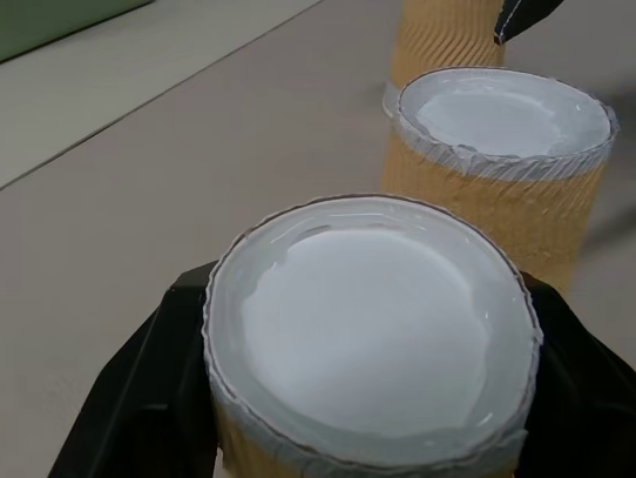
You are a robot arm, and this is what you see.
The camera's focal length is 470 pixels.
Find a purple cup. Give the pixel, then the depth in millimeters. can't see any purple cup
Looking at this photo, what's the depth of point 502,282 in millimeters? 67 millimeters
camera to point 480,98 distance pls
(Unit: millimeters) 132 millimeters
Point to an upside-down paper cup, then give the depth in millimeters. 369,368, 62 millimeters
